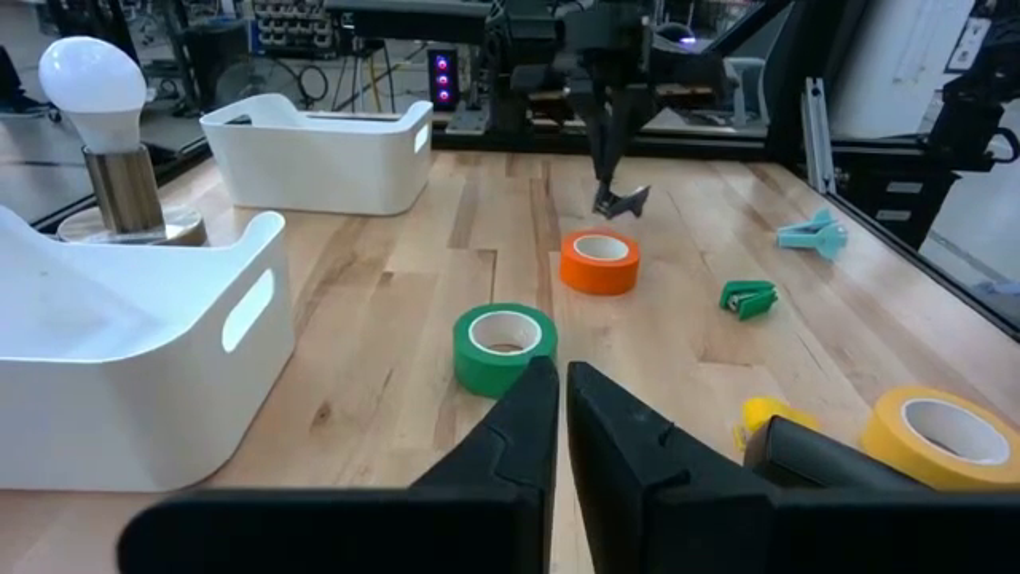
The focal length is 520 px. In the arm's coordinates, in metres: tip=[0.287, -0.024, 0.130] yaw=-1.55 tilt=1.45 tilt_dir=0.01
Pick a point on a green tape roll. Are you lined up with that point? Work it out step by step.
Green tape roll: at (504, 332)
Where the gripper would land if lowered vertically: below the image
Offset right in the image ≈ -0.011 m
Offset up in the image ≈ 0.185 m
Image right, in the arm's axes = (cos(yaw), sin(yaw)) = (cos(-1.55), sin(-1.55)) = (0.021, -1.000)
Image up, in the arm's axes = (-sin(yaw), cos(yaw)) = (1.000, 0.021)
Move = offset right × image right + offset up × image up = -0.011 × (0.021, -1.000) + 0.185 × (1.000, 0.021) = (0.185, 0.015) m
Goal = tip + move = (0.287, -0.024) + (0.185, 0.015) = (0.472, -0.009) m
Distance to move = √(0.185² + 0.015²) = 0.186 m
Lined up (within 0.02 m)? 0.186 ≥ 0.02, so no
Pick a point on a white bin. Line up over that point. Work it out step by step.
White bin: at (93, 300)
Where the gripper would land if lowered vertically: below the image
Offset right in the image ≈ -0.263 m
Offset up in the image ≈ 0.186 m
Image right, in the arm's axes = (cos(yaw), sin(yaw)) = (cos(-1.55), sin(-1.55)) = (0.021, -1.000)
Image up, in the arm's axes = (-sin(yaw), cos(yaw)) = (1.000, 0.021)
Move = offset right × image right + offset up × image up = -0.263 × (0.021, -1.000) + 0.186 × (1.000, 0.021) = (0.180, 0.267) m
Goal = tip + move = (0.287, -0.024) + (0.180, 0.267) = (0.467, 0.243) m
Distance to move = √(0.180² + 0.267²) = 0.322 m
Already lined up (within 0.02 m)? 0.322 ≥ 0.02, so no
